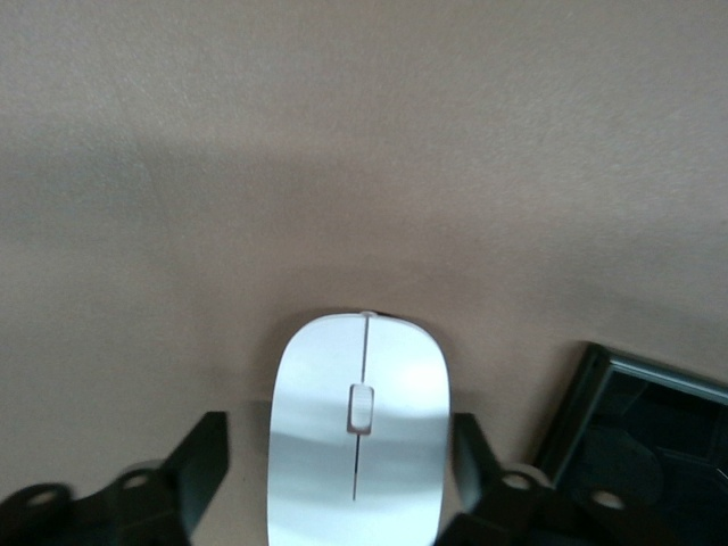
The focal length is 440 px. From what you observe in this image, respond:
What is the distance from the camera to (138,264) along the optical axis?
14.7 cm

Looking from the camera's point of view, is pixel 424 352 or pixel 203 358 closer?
pixel 424 352

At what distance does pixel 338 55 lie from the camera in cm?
13.1

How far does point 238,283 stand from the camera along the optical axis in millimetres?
147

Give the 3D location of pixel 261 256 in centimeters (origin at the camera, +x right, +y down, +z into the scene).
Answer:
(-3.5, -0.7, 14.5)

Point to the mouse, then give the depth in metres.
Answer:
(358, 421), 0.129 metres

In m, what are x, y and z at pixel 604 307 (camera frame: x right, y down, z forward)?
(0.078, 0.010, 0.144)

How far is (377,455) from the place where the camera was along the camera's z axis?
0.426ft

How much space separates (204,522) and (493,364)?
124 mm

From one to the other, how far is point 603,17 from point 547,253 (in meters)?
0.07

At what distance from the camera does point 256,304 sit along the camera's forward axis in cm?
14.8

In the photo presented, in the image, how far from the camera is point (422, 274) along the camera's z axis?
0.14 metres

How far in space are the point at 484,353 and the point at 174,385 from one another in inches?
4.28

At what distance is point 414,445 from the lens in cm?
13.0

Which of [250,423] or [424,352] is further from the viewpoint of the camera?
[250,423]

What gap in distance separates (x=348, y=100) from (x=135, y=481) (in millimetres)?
119

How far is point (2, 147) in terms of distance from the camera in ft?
0.46
